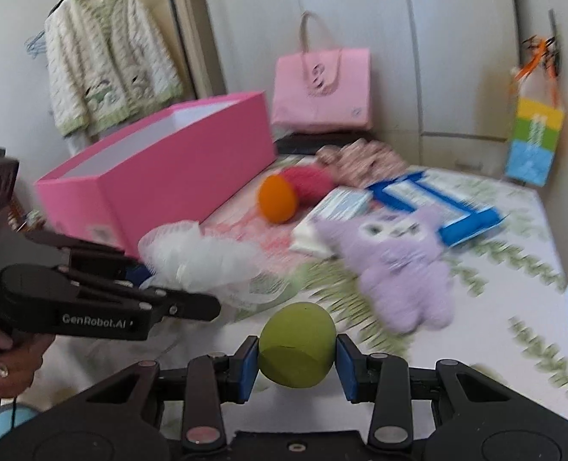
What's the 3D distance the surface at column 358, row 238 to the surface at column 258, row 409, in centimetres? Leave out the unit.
13.0
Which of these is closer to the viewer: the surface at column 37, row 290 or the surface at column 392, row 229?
surface at column 37, row 290
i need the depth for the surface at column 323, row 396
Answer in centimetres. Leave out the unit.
15.9
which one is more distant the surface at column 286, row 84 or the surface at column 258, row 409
surface at column 286, row 84
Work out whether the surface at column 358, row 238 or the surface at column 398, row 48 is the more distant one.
surface at column 398, row 48
